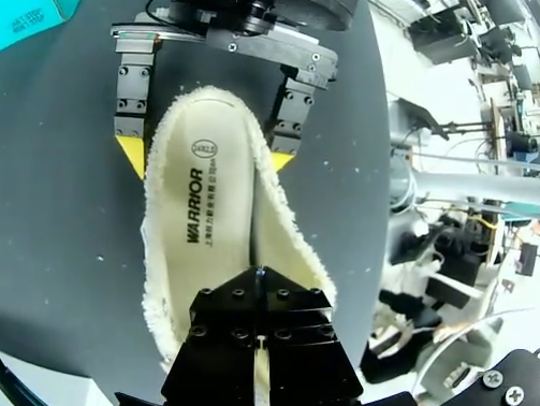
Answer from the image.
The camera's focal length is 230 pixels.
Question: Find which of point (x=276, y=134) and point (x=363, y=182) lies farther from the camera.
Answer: Point (x=363, y=182).

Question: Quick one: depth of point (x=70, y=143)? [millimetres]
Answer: 125 mm.

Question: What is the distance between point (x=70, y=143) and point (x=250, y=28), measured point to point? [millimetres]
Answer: 168 mm.

